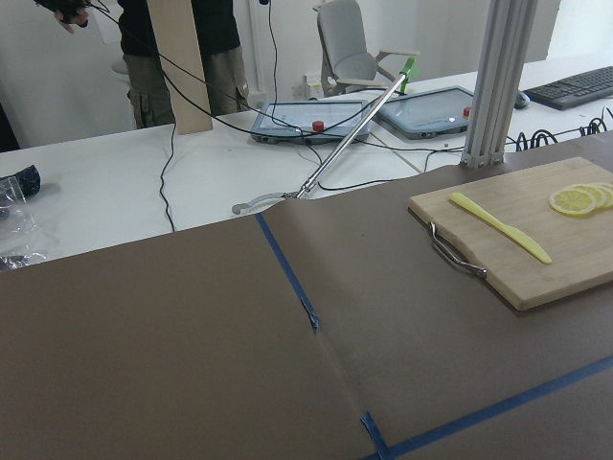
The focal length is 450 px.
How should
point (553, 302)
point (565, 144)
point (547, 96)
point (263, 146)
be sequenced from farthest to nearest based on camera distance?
1. point (547, 96)
2. point (263, 146)
3. point (565, 144)
4. point (553, 302)

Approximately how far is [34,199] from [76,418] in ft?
2.241

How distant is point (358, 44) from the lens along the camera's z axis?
2136 mm

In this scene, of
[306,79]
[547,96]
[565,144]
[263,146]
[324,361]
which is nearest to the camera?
[324,361]

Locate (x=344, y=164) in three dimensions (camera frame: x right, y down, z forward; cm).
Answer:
(8.5, -15.5, 101.3)

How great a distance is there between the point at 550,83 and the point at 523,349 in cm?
117.5

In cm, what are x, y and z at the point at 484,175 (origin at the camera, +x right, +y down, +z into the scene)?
(28.5, -9.1, 71.6)

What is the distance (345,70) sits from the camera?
202.3 centimetres

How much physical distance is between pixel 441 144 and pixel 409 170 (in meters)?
0.154

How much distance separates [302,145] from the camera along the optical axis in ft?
3.594

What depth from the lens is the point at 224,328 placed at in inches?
19.26

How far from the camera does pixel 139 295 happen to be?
53.7 centimetres

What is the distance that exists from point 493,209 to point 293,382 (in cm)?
38.0

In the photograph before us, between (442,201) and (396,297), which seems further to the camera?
(442,201)

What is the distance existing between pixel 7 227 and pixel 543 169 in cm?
93.4

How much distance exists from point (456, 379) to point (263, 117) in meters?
0.905

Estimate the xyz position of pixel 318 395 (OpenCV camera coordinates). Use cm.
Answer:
(1.1, 15.2, 41.7)

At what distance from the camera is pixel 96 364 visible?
45.6 centimetres

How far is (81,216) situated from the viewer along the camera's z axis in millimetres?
880

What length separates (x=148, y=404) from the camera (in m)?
0.417

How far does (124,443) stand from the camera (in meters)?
0.386

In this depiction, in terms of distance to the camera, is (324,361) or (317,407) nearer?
(317,407)
